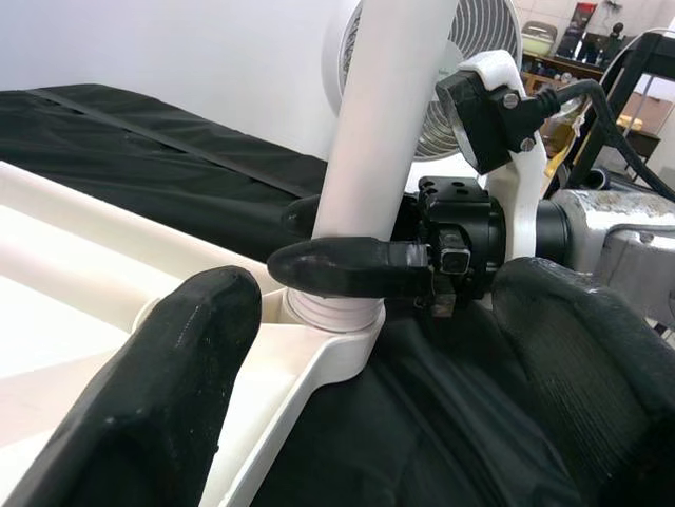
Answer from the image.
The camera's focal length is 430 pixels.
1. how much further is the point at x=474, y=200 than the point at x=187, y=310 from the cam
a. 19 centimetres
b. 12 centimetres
b
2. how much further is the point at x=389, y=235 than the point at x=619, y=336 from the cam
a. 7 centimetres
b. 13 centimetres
b
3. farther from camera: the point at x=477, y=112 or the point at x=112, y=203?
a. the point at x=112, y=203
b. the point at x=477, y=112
a
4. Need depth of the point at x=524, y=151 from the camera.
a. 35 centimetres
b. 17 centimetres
b
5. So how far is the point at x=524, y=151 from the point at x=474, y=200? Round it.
3 centimetres.
